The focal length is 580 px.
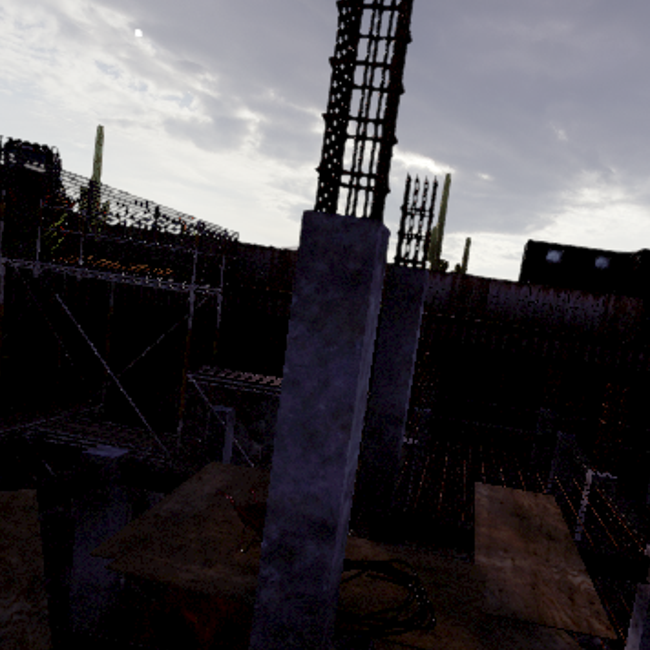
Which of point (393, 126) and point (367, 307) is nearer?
point (367, 307)

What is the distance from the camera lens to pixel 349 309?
15.0 feet

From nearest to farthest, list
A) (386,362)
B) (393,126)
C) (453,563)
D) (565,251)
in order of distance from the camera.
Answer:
(393,126)
(453,563)
(386,362)
(565,251)

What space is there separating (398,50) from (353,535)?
6617 mm

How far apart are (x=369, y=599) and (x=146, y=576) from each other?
2566 mm

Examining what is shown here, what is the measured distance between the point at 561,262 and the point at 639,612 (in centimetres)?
2815

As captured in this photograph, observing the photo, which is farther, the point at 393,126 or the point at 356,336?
the point at 393,126

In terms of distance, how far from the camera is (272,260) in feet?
109

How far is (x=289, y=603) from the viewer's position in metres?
4.73

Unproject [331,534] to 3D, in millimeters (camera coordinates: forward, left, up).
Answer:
(4632, -63, -1700)

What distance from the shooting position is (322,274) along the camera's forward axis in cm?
462

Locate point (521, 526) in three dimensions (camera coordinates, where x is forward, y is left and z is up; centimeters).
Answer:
(958, -344, -352)

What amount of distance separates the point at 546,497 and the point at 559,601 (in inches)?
185

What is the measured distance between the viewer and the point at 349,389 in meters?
4.58

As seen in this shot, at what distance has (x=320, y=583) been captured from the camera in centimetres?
466

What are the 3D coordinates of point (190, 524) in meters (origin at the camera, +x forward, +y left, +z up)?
(8.28, 1.85, -2.82)

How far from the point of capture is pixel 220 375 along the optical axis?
1387 centimetres

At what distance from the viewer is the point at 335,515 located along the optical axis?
4.62 meters

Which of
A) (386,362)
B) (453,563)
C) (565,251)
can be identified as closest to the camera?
(453,563)

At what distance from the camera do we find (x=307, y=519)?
15.4 ft

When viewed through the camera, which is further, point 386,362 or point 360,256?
point 386,362

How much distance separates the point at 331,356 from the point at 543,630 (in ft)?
14.7

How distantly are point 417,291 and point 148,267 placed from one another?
660 inches
